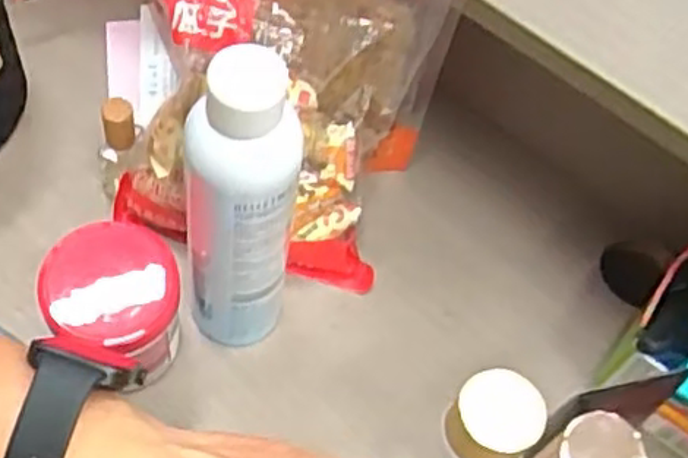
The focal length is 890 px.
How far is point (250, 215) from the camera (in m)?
0.45
